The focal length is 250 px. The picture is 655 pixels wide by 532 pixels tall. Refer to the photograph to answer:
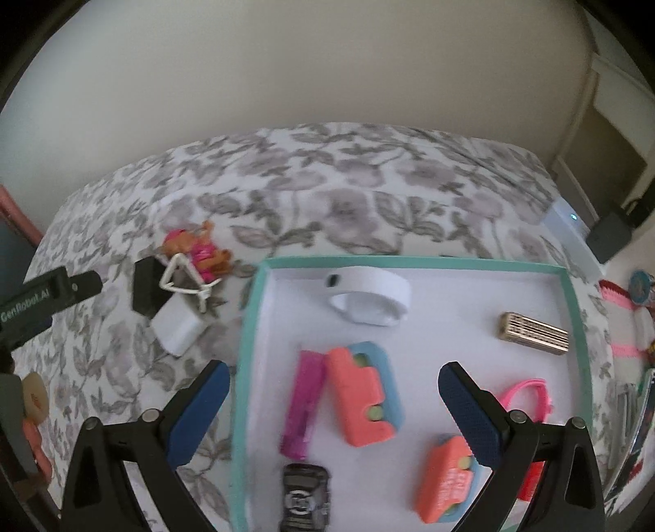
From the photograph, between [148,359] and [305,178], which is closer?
[148,359]

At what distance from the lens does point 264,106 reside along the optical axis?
0.333 meters

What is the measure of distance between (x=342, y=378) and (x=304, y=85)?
0.412 metres

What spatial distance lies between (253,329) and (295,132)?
30.5cm

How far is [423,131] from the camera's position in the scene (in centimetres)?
30.9

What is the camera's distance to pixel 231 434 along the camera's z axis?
16.0 centimetres

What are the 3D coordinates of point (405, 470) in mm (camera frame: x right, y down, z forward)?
(52, 128, 139)

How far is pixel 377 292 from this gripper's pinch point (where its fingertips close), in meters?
0.050

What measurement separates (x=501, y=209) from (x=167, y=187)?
0.462 metres

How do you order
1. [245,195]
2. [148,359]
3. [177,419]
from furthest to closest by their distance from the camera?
[245,195] > [148,359] > [177,419]

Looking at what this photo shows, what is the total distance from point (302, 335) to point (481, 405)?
143 millimetres

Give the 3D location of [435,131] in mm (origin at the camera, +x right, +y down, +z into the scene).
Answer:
(160, -244, 313)

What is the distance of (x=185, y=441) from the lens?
0.061 metres

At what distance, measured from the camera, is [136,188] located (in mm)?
325

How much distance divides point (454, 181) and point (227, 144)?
13.41 inches

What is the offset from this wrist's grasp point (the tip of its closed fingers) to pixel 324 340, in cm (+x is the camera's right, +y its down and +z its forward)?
(-0.7, 0.3, 5.8)

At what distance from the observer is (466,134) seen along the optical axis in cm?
33.5

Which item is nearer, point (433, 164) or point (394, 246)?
point (394, 246)

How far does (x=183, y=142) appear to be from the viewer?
1.237 ft

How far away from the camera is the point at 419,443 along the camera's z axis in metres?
0.147

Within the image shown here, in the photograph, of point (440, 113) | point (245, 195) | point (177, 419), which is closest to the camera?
point (177, 419)

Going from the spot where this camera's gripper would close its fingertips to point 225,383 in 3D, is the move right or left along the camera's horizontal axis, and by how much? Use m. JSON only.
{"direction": "left", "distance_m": 0.047}

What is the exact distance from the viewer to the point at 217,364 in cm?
9.3

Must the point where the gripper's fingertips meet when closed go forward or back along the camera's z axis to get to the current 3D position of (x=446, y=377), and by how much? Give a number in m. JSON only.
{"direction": "back", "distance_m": 0.037}

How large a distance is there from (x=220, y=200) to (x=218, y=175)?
3.02 inches

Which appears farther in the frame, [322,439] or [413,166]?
[413,166]

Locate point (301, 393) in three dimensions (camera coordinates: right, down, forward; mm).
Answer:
(-21, 72, 163)
